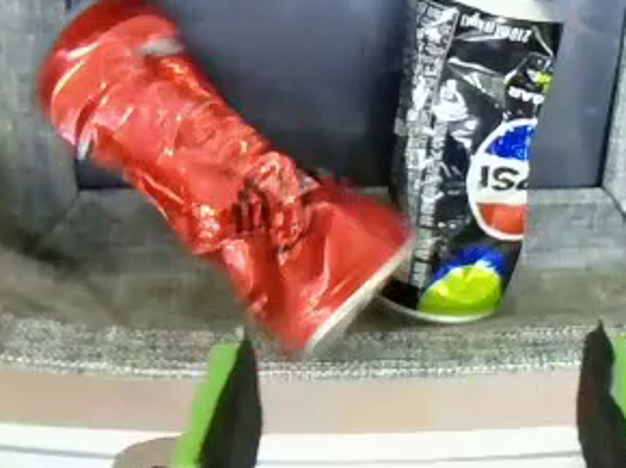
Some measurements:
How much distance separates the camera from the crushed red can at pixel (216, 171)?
24.2 centimetres
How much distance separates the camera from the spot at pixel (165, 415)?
34.3 centimetres
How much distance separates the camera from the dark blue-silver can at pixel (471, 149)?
24.1 centimetres
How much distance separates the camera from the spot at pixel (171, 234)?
29.8 centimetres
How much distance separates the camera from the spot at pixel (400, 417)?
34.9 centimetres
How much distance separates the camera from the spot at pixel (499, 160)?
24.3 centimetres
